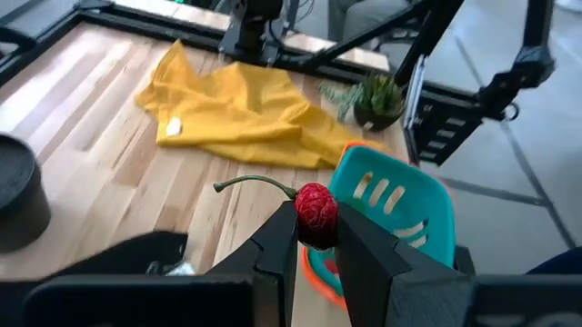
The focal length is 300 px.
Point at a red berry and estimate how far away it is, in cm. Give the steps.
Position in the image: (316, 204)
Edges: (316, 182), (316, 248)
Span in pixels = 248 - 182 = 66 px
Physical span ≈ 2.3 cm
Distance = focal length · physical span / span in pixels = 300 · 2.3 / 66 = 10.5 cm
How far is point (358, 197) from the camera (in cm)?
49.0
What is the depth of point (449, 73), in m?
2.682
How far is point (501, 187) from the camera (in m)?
1.938
